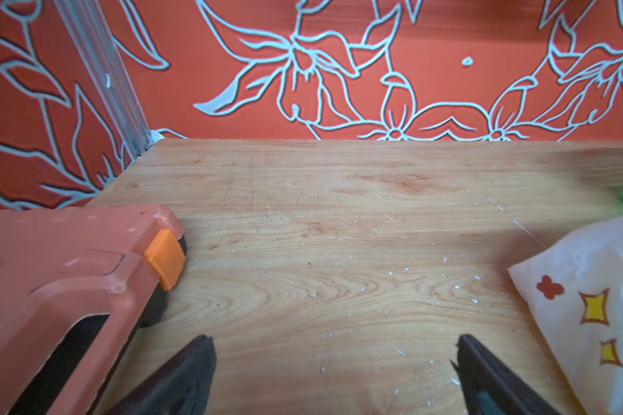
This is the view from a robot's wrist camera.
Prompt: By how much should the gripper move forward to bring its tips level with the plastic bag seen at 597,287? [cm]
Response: 5.2 cm

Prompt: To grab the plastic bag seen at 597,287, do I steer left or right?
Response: right

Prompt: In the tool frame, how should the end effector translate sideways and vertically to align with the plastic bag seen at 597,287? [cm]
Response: 16.4 cm right, then 2.1 cm down

